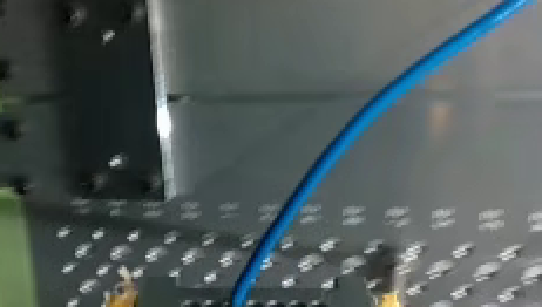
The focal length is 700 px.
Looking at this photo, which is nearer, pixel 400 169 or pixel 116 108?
pixel 400 169

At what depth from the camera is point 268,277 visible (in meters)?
0.343

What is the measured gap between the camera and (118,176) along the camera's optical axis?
1.135 feet

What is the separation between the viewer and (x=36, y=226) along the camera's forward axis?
14.46 inches

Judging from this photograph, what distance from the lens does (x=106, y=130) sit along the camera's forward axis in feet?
1.126

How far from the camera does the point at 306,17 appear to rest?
31.5 cm

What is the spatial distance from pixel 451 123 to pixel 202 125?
11.3cm

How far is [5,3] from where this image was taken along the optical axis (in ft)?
1.132

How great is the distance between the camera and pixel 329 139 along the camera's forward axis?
12.72 inches

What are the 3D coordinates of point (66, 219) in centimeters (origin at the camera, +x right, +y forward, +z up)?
(-10.6, 36.2, -3.4)

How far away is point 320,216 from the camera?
0.331 metres

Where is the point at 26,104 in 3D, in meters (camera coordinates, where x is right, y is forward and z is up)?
(-0.122, 0.353, 0.025)

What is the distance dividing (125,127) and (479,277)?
180mm

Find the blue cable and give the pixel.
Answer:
(404, 78)

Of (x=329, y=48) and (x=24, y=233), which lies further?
(x=24, y=233)

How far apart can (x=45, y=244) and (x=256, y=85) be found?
0.474 ft

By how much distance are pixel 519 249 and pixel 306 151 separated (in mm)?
104

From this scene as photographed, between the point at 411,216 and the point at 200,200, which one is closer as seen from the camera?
the point at 411,216
